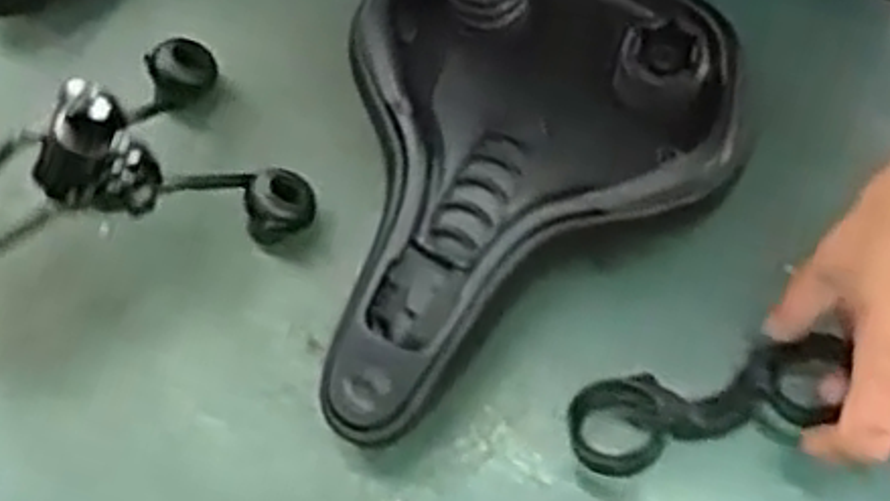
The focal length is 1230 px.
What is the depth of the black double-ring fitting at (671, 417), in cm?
53.1
